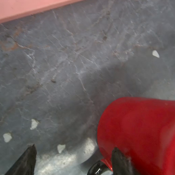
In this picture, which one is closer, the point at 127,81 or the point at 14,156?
the point at 14,156

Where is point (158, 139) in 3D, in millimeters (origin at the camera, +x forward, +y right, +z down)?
(79, 45, 31)

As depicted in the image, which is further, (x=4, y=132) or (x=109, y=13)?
(x=109, y=13)

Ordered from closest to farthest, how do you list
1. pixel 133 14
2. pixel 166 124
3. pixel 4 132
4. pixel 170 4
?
pixel 166 124 < pixel 4 132 < pixel 133 14 < pixel 170 4

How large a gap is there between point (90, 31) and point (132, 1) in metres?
0.082

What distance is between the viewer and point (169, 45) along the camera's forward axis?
19.1 centimetres

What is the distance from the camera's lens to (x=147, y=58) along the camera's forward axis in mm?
177

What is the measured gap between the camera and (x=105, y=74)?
0.154m

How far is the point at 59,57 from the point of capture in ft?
0.445

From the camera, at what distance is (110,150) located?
11.8cm

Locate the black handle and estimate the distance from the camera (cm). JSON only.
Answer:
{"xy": [94, 173], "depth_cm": 13.1}

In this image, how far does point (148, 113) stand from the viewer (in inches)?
3.90

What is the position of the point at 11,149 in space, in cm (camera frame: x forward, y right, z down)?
(11.4, -8.2, 6.3)

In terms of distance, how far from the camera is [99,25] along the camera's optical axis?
15.5 cm

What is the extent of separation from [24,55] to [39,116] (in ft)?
0.220

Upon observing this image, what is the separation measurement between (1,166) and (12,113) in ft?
0.171

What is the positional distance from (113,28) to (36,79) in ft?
0.390

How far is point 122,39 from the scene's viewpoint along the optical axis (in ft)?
0.542
